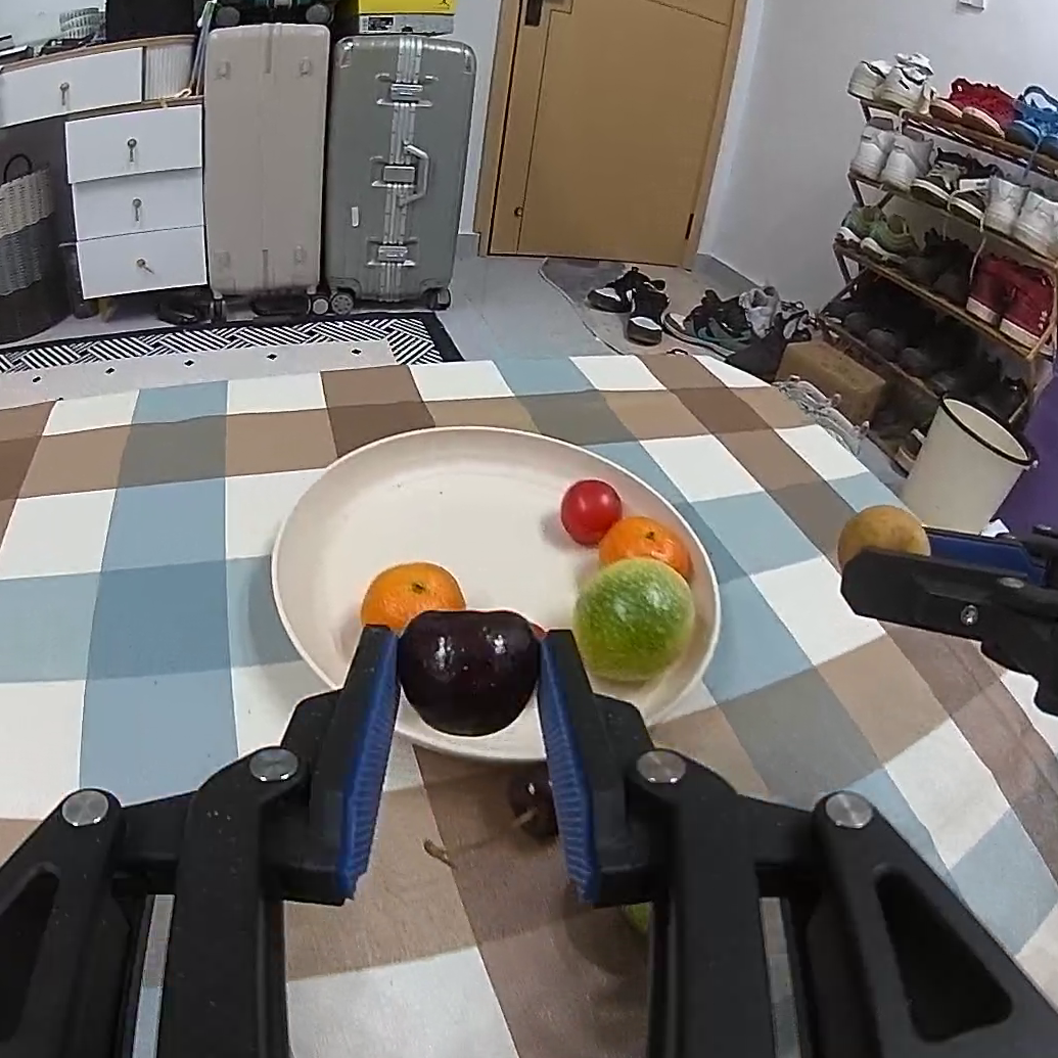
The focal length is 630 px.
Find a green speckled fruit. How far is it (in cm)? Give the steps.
Position in the image: (635, 609)
Opposite edges: (633, 559), (633, 682)
Apparent size = 682 - 559 = 123 px
Real size: about 6.0 cm
Depth = focal length * real size / apparent size = 630 * 6.0 / 123 = 30.7 cm
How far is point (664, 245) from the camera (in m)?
2.727
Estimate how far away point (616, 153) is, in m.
2.375
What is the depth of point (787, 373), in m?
1.730
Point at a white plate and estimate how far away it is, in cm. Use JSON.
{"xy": [464, 499], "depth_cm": 41.3}
